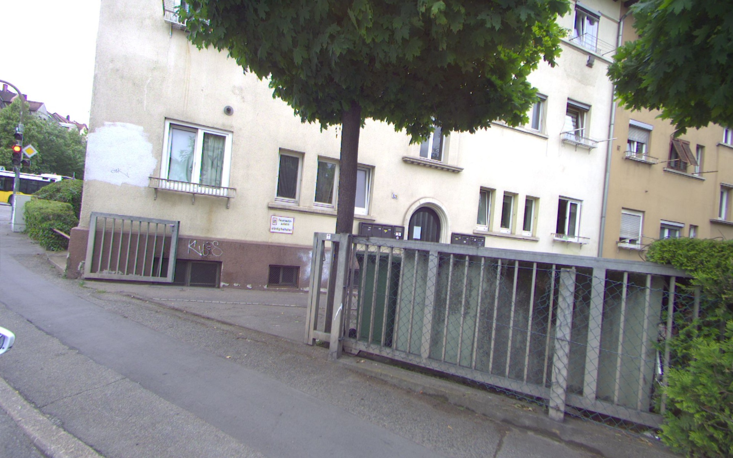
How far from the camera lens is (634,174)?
42.5ft

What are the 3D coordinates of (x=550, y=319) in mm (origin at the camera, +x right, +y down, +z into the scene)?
(1456, 618, 3011)

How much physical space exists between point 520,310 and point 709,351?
3.91 feet

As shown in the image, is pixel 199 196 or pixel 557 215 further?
pixel 557 215

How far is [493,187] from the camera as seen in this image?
1040 cm

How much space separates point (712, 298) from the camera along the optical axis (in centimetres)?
242

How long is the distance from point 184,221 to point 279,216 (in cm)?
181

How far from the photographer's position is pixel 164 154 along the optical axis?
7068mm

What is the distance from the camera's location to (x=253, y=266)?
770 cm

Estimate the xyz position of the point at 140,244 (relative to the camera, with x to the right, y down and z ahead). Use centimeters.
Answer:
(-412, 9, 682)

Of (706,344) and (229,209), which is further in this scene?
(229,209)

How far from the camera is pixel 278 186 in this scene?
811cm

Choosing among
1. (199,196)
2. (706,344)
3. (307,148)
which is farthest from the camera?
(307,148)

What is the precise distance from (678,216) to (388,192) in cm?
1196

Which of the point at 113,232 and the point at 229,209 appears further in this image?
the point at 229,209

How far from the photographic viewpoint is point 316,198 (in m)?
8.49

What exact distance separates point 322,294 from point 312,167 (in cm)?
268

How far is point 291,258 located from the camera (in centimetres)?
803

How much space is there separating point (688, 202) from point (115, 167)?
18.1 metres

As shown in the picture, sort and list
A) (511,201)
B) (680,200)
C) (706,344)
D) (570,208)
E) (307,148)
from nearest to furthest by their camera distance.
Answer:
(706,344)
(307,148)
(511,201)
(570,208)
(680,200)

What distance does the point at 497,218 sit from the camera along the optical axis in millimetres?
10535

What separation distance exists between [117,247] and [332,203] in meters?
4.21

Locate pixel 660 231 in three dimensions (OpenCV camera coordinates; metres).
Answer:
(10.52, -0.27, 13.54)
